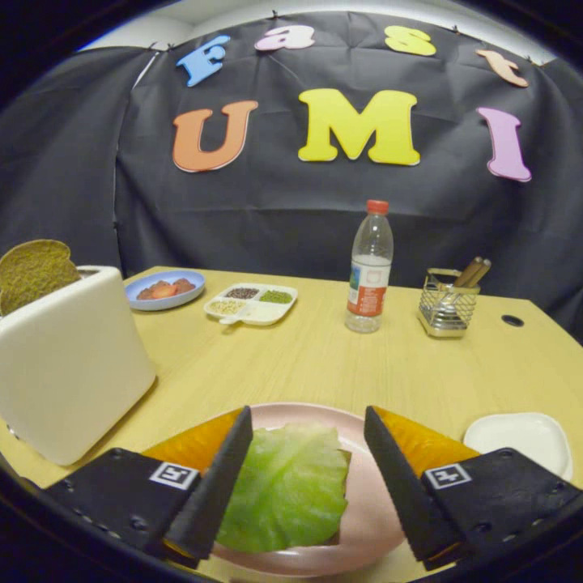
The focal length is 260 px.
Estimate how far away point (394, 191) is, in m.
0.677
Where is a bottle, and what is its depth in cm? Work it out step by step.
Location: (373, 241)
Opposite edges: (351, 263), (390, 269)
Size in pixels = √((390 − 351)² + (269 − 263)²) = 39 px
Actual size ≈ 6.0 cm
Depth = focal length × actual size / size in pixels = 260 × 6.0 / 39 = 40.0 cm
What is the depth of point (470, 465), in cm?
6.3
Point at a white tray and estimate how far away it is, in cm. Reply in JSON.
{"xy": [258, 312], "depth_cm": 45.0}
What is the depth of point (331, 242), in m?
0.756
